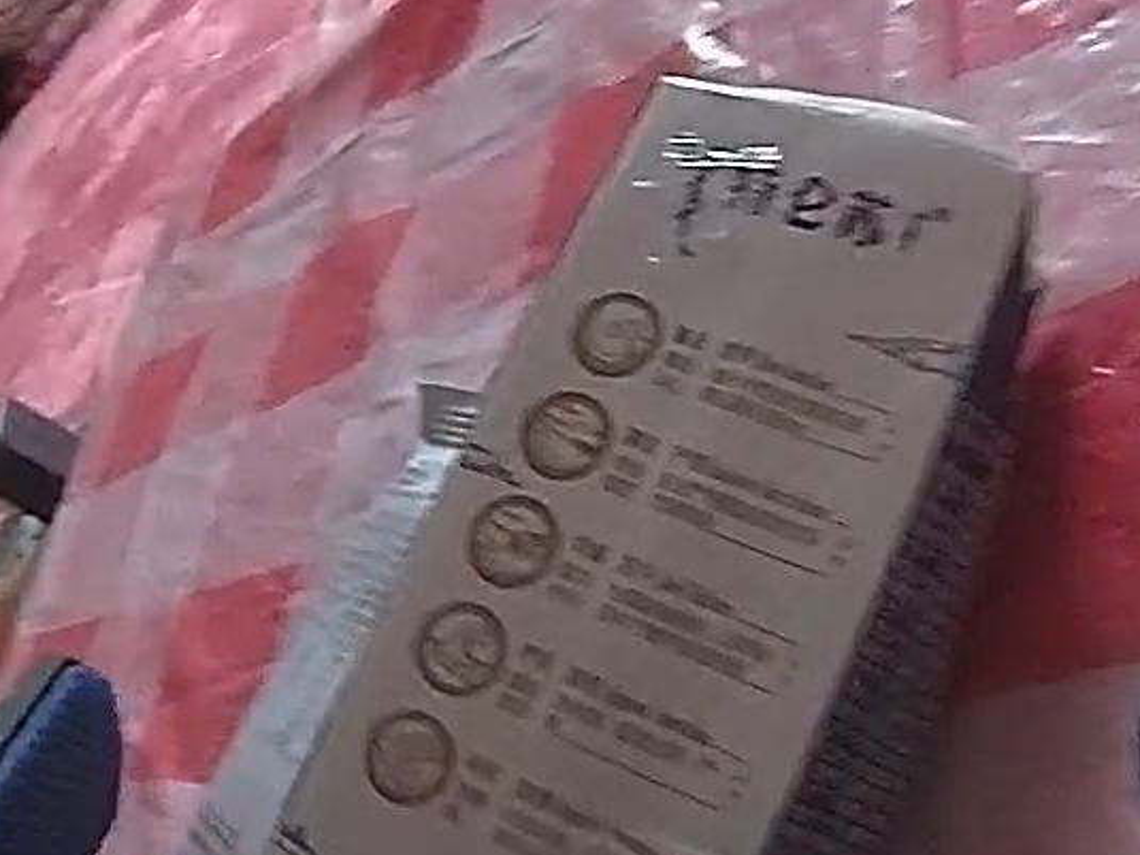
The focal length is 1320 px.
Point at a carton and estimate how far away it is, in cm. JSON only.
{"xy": [631, 598], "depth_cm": 14.6}
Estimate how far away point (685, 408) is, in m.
0.155
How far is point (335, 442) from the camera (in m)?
0.312
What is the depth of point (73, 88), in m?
1.604
